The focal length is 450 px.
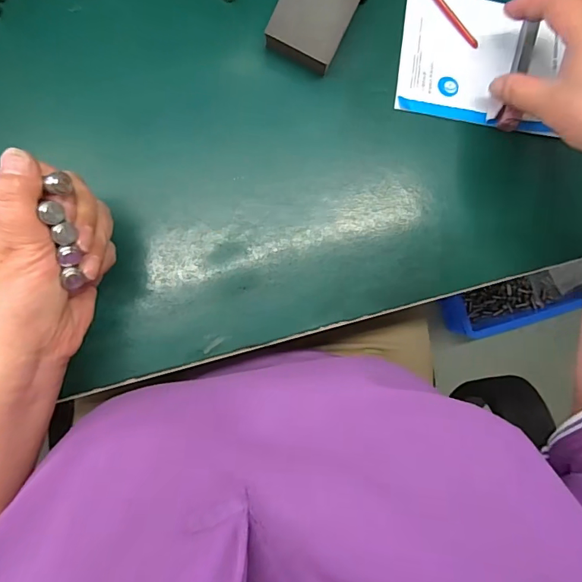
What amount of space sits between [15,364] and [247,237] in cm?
16.0

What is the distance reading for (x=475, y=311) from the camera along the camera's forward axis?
110.4 centimetres

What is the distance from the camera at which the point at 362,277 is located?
32.6 centimetres

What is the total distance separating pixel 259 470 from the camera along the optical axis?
0.749 feet

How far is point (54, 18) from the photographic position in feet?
1.012

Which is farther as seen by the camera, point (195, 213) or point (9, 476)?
point (195, 213)

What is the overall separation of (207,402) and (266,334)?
78mm

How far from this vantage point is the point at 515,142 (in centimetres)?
33.5

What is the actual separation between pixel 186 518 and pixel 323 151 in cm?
25.0

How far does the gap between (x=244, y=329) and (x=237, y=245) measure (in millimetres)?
60

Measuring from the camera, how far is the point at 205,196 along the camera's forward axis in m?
0.320

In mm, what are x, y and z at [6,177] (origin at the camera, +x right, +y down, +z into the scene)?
(-135, -54, 207)

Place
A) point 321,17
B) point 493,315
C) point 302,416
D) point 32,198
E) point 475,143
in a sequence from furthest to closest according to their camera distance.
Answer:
point 493,315 → point 475,143 → point 321,17 → point 302,416 → point 32,198

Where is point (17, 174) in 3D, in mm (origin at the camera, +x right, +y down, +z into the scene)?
(-130, -56, 208)

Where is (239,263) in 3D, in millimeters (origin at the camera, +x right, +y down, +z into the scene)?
(-37, -20, 318)

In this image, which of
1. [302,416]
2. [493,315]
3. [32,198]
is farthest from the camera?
[493,315]

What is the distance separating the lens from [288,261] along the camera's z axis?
321 mm

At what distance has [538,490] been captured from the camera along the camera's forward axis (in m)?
0.211

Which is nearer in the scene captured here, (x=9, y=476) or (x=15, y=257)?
(x=15, y=257)

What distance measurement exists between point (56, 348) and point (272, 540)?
0.480 ft

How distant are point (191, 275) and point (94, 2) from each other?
0.709 ft

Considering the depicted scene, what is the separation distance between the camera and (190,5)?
319 mm
